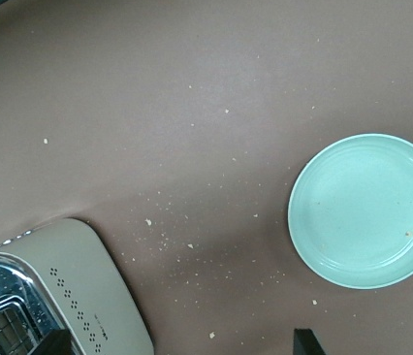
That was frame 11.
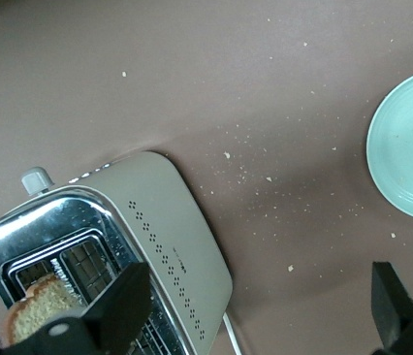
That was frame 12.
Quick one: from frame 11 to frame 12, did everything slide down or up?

up

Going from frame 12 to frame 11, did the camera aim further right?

yes

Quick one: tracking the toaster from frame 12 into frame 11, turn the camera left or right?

left

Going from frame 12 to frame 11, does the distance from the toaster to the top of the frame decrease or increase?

increase

